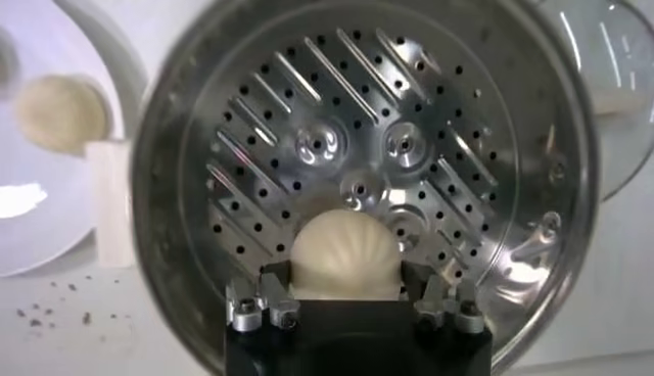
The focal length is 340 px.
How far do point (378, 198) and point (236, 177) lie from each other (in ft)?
0.374

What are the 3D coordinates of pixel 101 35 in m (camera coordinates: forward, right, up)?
(0.353, -0.244, 0.164)

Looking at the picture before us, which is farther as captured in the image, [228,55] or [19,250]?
[19,250]

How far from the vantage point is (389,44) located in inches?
10.18

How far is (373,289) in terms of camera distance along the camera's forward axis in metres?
0.219

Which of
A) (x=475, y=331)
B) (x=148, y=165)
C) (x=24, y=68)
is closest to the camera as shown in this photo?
(x=475, y=331)

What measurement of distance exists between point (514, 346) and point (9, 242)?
48.9 cm

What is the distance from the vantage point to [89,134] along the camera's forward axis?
1.149ft

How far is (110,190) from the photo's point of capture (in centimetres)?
20.2

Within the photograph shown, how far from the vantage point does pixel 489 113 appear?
0.903 ft

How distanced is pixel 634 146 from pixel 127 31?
662 millimetres

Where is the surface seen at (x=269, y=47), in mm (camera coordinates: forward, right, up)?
(241, -44, 103)

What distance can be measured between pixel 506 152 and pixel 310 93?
0.563 ft

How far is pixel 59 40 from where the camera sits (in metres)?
0.338

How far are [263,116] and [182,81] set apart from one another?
0.071m

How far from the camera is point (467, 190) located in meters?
0.284

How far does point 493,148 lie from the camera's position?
0.282m

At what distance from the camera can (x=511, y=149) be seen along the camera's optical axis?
28.0 centimetres

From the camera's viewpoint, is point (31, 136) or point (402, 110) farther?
point (31, 136)

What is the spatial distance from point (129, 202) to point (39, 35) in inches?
11.73

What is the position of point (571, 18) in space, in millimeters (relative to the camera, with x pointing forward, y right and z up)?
(428, 311, 220)

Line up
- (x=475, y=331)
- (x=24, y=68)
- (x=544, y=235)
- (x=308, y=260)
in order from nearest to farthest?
(x=475, y=331)
(x=308, y=260)
(x=544, y=235)
(x=24, y=68)

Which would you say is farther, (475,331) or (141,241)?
(141,241)
